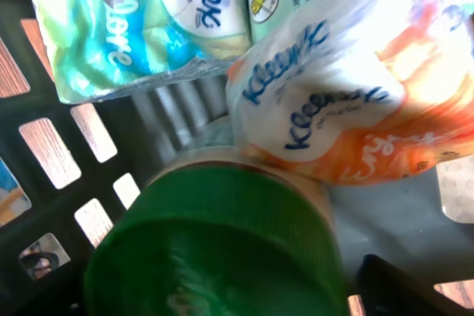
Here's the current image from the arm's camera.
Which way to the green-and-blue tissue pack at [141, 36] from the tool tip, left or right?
left
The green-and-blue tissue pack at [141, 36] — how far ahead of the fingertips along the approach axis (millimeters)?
about 37 millimeters
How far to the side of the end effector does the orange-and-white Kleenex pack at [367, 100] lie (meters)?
right: 0.030 meters
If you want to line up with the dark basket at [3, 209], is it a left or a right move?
left
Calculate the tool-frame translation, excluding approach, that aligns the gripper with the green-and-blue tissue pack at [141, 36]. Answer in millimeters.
left: 30 millimeters, then up: 67 millimeters
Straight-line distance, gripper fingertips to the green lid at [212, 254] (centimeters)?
about 3.4 centimeters
